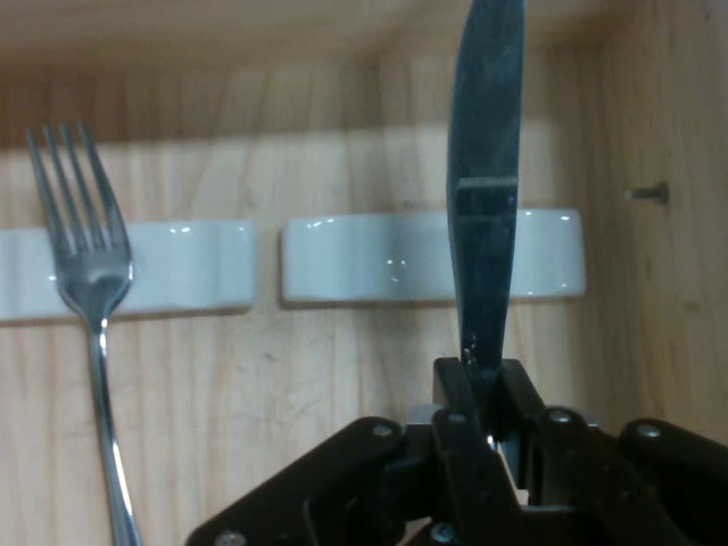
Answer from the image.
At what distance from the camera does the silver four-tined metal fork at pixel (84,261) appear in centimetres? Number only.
24.3
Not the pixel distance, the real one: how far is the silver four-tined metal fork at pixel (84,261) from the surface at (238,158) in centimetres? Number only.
6.5
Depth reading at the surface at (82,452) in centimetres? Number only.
24.7
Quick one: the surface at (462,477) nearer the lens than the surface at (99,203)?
yes
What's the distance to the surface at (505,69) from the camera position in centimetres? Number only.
15.9
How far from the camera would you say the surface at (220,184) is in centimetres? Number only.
25.4
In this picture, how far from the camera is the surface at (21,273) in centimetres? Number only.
24.5
